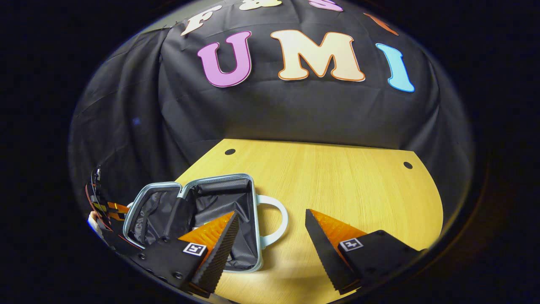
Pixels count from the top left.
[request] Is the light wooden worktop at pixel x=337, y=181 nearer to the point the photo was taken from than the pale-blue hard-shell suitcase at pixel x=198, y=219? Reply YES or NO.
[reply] NO.
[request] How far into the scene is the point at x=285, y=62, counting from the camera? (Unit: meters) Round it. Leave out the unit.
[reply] 0.45
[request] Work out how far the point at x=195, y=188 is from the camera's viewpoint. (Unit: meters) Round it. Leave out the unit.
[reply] 0.36
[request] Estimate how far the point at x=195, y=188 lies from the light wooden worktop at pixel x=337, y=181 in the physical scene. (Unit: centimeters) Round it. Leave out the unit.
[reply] 45
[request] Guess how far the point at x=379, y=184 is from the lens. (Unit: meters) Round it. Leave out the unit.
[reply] 0.34
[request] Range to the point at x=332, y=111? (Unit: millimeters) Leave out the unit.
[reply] 523
